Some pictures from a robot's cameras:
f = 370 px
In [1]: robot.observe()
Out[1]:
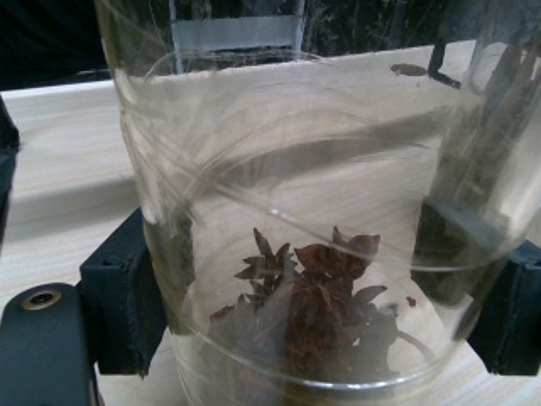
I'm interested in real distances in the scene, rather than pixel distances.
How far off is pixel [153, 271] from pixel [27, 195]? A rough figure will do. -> 196 mm.
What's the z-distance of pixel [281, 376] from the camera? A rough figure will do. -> 70 mm.
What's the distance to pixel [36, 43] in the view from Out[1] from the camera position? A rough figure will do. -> 1823 mm.
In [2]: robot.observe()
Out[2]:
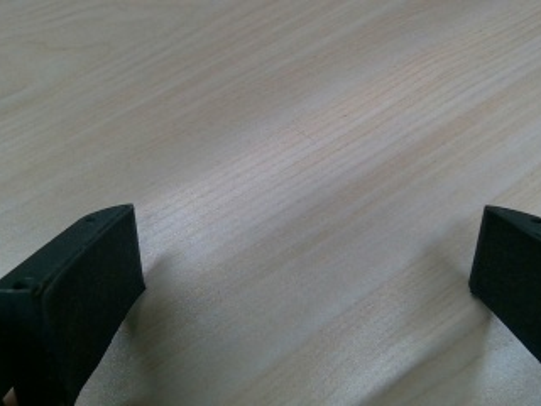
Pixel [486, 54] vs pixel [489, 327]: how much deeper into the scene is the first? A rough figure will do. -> 44 mm.
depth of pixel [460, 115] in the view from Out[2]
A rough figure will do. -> 127 mm.
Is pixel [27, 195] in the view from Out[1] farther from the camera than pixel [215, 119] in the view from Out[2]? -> Yes.
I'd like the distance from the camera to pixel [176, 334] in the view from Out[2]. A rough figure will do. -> 97 mm.
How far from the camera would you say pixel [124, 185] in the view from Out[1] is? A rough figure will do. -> 239 mm.
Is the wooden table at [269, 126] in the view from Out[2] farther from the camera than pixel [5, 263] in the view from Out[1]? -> No.
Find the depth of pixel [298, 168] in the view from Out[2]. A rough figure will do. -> 118 mm.
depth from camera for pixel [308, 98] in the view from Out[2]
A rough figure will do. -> 131 mm.
